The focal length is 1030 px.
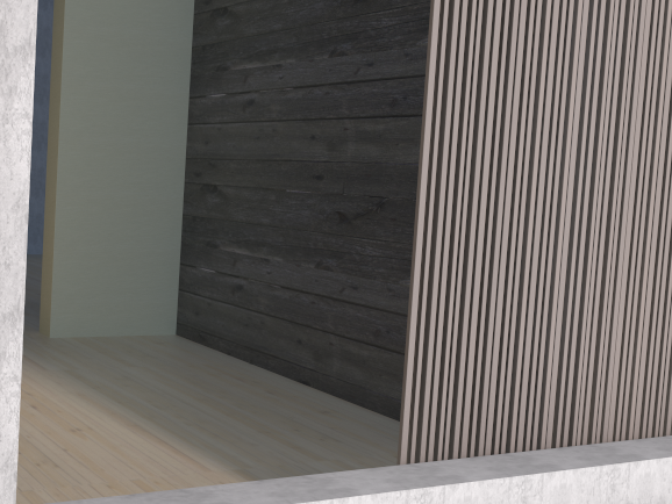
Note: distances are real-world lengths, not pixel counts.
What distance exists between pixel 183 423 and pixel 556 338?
167cm

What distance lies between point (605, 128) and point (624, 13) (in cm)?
35

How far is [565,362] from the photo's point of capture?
3057 mm

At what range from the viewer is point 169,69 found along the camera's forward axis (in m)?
6.06

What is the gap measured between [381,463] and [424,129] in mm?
1464

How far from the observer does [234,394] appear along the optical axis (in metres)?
4.67

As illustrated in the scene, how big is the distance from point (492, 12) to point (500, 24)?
0.04 meters

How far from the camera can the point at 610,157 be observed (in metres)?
3.08

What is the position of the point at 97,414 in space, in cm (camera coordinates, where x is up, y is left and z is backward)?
(-65, 96, -410)

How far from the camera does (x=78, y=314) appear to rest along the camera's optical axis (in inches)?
232

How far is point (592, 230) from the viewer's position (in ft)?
10.0

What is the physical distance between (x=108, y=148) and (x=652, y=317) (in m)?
3.59

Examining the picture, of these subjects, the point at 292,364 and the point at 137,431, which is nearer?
the point at 137,431

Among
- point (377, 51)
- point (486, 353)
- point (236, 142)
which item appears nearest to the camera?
point (486, 353)

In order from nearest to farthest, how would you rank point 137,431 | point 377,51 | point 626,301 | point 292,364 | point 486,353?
1. point 486,353
2. point 626,301
3. point 137,431
4. point 377,51
5. point 292,364

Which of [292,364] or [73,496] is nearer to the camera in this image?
[73,496]

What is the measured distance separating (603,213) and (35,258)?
8.44 meters

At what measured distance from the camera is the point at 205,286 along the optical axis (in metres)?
5.93

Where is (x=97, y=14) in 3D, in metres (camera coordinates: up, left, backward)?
(1.35, 1.35, -5.79)

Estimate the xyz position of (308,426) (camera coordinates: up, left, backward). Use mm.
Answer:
(-707, 111, -4162)

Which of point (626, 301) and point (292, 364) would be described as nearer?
point (626, 301)

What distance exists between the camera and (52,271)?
5783 millimetres

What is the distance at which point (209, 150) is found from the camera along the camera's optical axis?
5.91 metres
